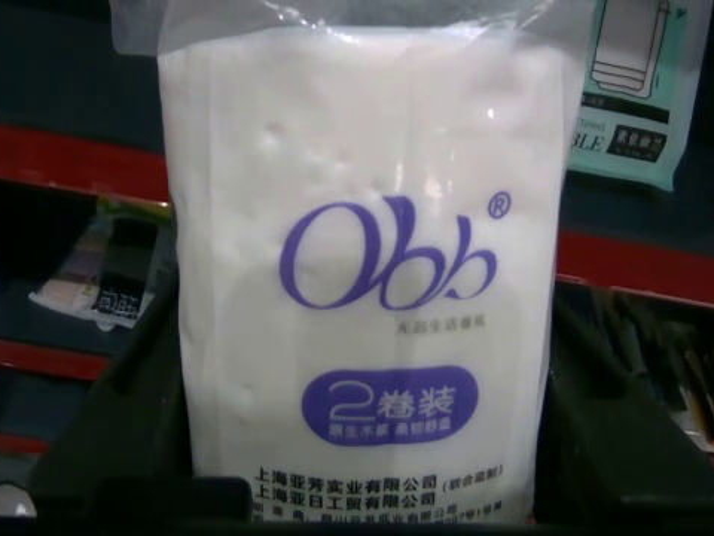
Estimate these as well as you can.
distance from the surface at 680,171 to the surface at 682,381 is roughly 50.9 cm
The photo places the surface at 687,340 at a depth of 89.4 cm.
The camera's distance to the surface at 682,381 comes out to 82.3 cm.
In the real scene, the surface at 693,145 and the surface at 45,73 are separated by 55.8 cm, point to point.
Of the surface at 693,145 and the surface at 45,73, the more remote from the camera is the surface at 693,145.
